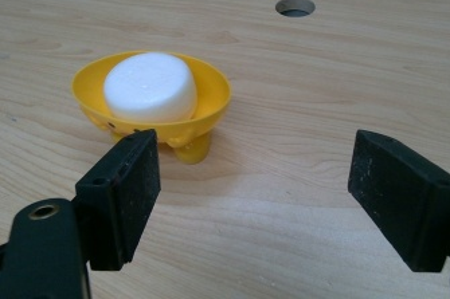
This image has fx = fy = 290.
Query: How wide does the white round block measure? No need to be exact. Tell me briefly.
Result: 64mm
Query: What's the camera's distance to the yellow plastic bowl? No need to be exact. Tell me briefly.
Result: Estimated at 223mm.
